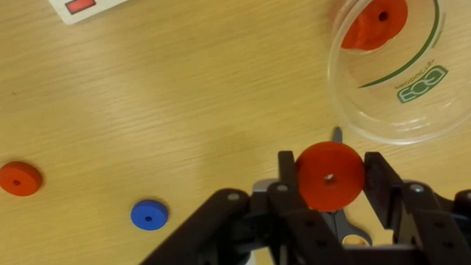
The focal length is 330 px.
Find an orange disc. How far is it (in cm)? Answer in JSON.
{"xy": [327, 157], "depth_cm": 16.1}
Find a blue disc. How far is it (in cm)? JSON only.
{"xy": [148, 215], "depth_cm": 34.9}
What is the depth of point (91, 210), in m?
0.354
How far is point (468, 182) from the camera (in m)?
0.357
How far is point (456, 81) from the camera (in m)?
0.293
